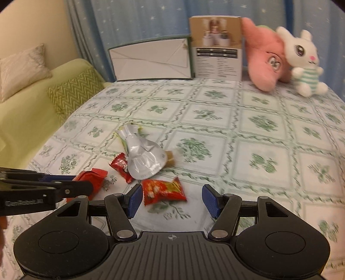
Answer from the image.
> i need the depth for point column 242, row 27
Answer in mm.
295
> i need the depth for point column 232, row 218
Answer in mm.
68
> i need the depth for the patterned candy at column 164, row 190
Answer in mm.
173
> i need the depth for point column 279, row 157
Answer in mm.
194
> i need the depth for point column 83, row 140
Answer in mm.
294
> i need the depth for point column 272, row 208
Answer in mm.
73
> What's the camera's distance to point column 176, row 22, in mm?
619
